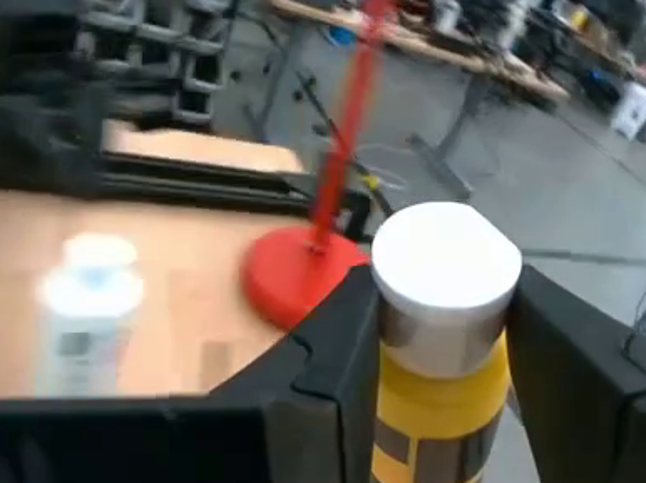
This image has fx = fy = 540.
For the large white bottle at [91, 293] versus the white cap at [444, 256], closer to the camera is the white cap.
The span of the white cap at [444, 256] from edge to edge is 1 inch.
Between the large white bottle at [91, 293] and the white cap at [444, 256], the distance is 11 inches.
